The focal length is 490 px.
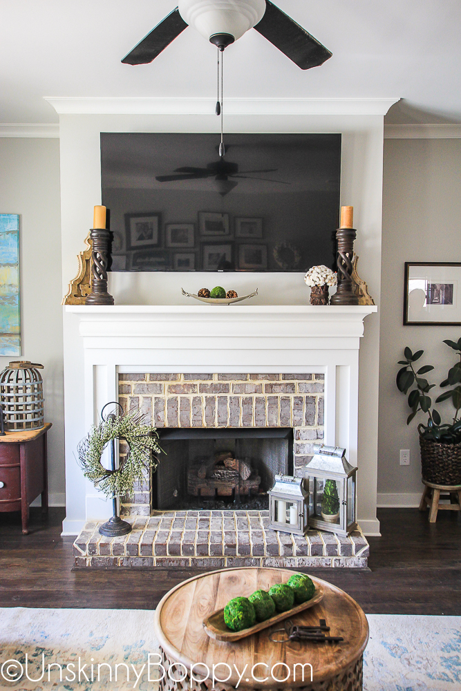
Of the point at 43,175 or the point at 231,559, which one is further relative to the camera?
the point at 43,175

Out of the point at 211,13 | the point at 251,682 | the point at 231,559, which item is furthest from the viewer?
the point at 231,559

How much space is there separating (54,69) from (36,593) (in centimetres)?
271

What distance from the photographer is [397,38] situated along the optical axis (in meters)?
2.24

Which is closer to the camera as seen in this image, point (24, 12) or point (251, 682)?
point (251, 682)

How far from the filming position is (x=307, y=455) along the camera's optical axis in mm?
3035

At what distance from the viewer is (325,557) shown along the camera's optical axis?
8.96ft

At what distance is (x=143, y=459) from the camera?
9.20 feet

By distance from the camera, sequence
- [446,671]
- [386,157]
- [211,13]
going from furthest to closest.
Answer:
[386,157], [446,671], [211,13]

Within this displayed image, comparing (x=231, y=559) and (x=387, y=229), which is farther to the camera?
(x=387, y=229)

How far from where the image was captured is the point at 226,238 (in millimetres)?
3008

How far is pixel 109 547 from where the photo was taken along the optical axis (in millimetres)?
2736

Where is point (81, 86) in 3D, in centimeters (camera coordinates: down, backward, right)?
(-147, -280, -85)

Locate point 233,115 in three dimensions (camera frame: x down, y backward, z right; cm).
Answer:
(-142, -304, 2)

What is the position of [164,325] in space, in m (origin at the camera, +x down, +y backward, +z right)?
(-0.12, -2.93, -0.39)

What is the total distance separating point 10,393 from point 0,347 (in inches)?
22.3

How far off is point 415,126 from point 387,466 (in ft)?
7.90

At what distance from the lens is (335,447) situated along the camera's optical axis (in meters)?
2.87

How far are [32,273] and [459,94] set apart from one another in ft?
9.81

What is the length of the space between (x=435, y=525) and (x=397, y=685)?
1625mm

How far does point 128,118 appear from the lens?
3.05 m

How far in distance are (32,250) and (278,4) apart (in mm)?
2339

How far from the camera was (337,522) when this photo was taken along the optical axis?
2.86m
